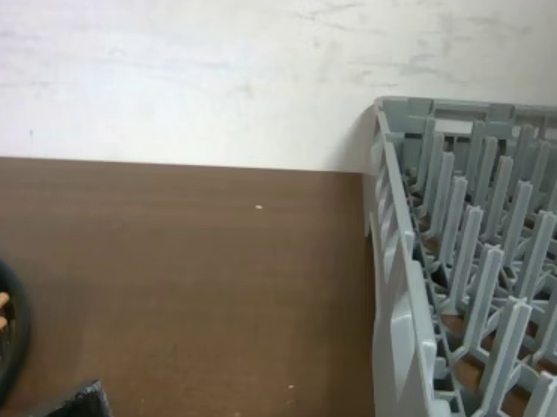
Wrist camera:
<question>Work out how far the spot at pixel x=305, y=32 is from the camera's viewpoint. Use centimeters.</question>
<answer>55.1cm</answer>
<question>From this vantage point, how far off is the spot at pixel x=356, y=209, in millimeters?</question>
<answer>535mm</answer>
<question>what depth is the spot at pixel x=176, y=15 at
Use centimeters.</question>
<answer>55.7cm</answer>
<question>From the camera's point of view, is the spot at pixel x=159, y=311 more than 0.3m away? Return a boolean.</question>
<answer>True</answer>
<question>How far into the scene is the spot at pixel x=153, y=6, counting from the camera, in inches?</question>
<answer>21.9in</answer>
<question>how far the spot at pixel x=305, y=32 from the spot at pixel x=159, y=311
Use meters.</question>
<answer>0.344m</answer>
